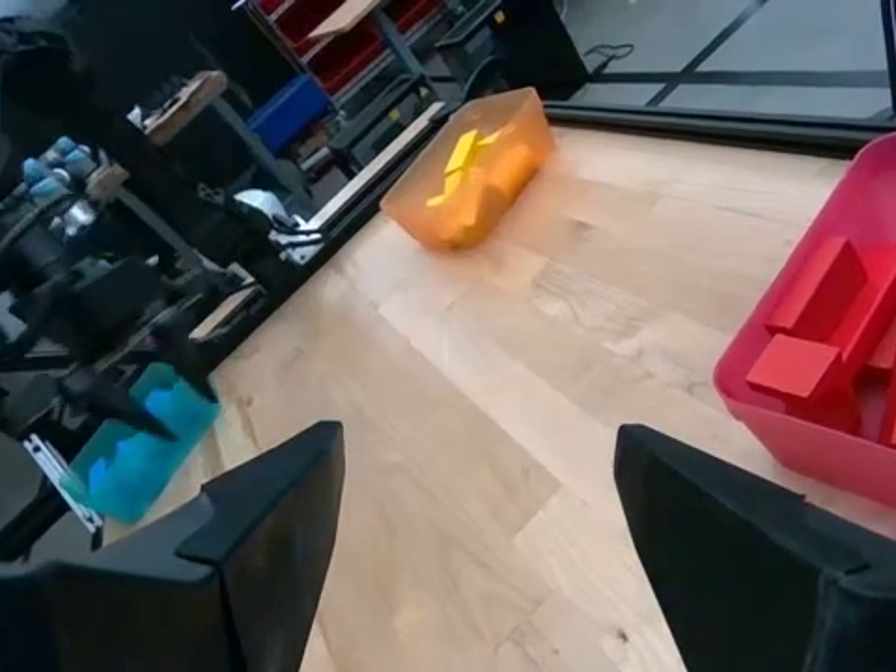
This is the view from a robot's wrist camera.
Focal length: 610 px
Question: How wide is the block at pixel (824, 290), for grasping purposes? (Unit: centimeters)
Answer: 3.1

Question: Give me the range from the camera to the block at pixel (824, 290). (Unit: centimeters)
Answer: 29.5

